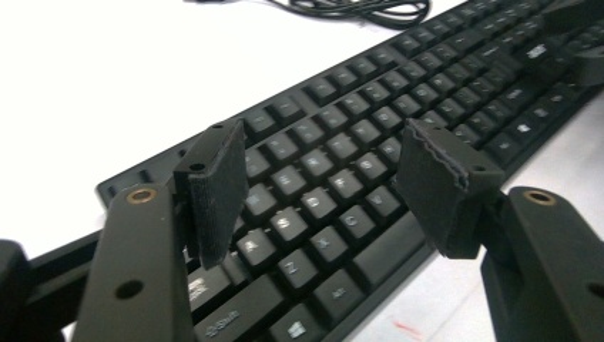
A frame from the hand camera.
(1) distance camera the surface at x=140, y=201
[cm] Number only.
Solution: 7.5
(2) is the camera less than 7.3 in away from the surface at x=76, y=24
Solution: no
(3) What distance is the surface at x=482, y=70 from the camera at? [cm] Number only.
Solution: 22.8
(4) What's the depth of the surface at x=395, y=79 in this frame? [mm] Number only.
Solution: 211
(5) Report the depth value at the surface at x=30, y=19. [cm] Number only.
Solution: 23.8
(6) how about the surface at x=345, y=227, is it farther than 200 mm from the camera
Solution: no
